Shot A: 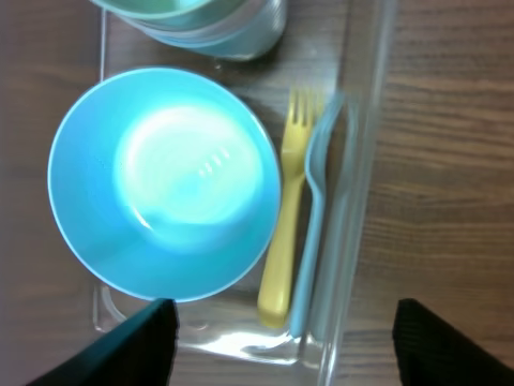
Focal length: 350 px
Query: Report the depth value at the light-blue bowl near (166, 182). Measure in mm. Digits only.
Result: 223
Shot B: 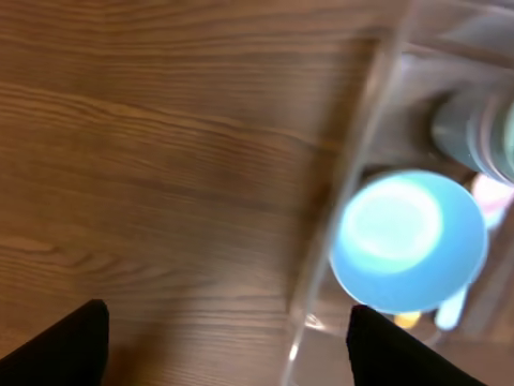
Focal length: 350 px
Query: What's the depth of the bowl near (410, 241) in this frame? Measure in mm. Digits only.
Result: 328
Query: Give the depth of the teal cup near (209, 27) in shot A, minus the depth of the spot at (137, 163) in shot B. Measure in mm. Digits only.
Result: -212
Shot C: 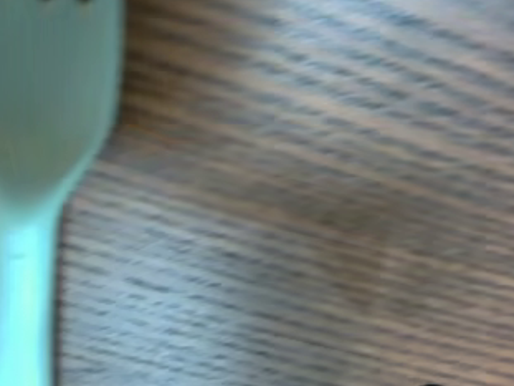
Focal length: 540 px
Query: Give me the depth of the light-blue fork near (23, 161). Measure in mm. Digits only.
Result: 86
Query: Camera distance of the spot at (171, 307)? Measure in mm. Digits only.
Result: 109
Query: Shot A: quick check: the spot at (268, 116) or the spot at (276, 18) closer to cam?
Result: spot at (276, 18)
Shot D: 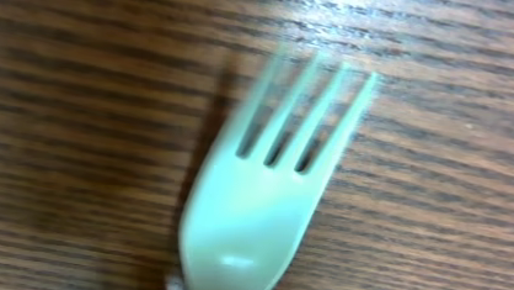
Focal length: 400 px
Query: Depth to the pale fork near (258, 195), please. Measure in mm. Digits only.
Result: 82
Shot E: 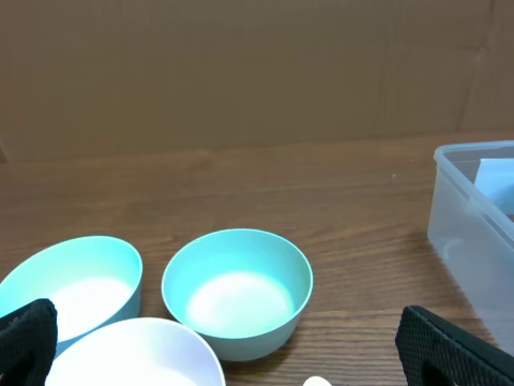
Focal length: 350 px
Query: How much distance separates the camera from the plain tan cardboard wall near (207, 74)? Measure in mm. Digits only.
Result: 546
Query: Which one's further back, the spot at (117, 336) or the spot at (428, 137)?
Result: spot at (428, 137)
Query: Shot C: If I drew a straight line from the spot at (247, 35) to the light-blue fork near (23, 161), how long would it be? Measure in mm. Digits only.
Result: 43
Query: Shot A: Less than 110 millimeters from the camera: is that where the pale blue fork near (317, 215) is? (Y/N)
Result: N
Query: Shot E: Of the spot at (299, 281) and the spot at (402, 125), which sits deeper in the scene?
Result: spot at (402, 125)
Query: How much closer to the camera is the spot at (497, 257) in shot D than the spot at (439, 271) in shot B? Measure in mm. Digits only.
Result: 216
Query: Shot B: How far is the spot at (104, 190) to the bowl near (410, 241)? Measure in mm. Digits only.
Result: 300
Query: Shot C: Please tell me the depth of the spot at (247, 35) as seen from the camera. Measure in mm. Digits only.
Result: 91
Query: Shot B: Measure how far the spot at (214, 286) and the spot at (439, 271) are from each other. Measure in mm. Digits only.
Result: 212
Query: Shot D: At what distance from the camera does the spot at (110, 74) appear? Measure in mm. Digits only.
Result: 74
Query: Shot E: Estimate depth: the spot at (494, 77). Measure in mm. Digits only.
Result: 582
